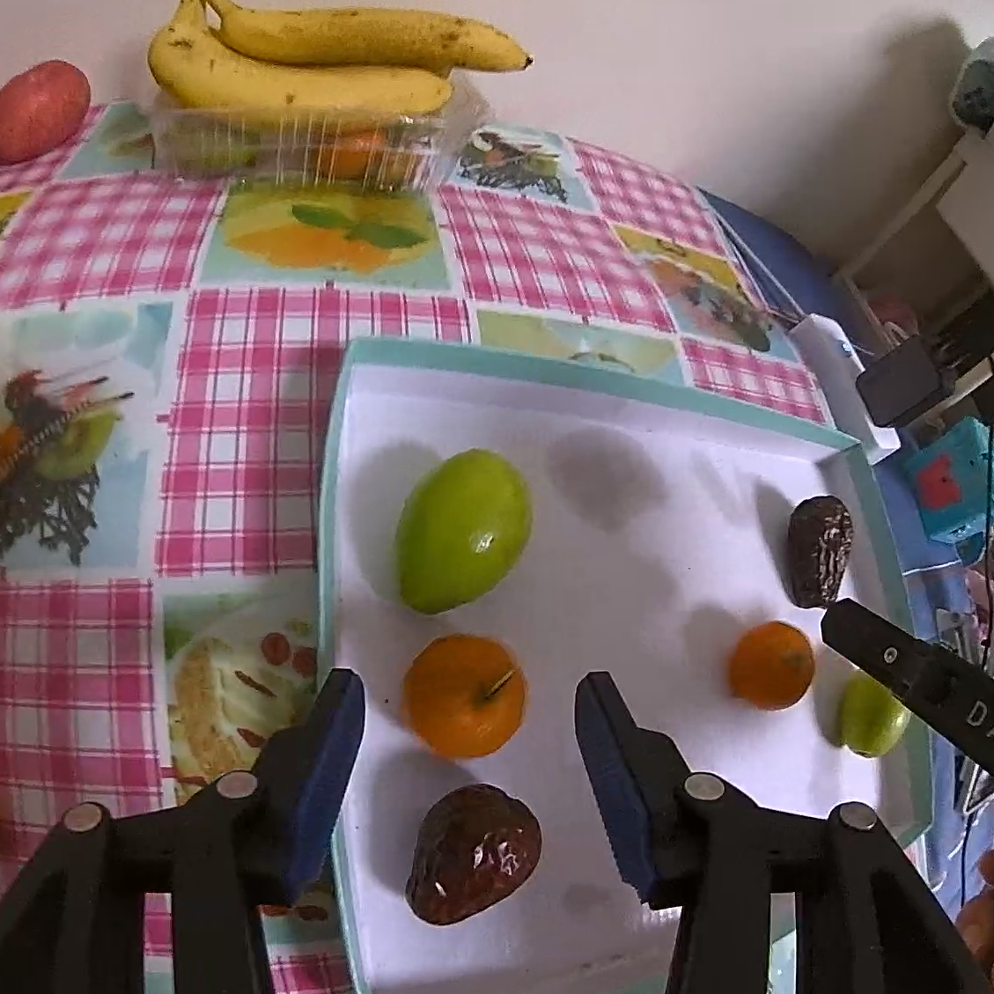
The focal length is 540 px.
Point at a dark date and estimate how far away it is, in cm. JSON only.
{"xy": [474, 853], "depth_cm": 12.6}
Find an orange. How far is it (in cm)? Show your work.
Pixel: (464, 695)
Edge pixels: (401, 698), (526, 698)
Apparent size = 526 - 401 = 125 px
Actual size ≈ 3.5 cm
Depth = focal length * actual size / apparent size = 540 * 3.5 / 125 = 15.1 cm
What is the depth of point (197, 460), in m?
0.174
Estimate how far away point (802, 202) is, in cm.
41.1
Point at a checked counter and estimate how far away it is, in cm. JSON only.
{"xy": [245, 379], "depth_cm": 18.9}
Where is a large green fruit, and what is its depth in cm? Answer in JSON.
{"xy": [462, 528], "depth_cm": 15.4}
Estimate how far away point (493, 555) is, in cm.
15.7
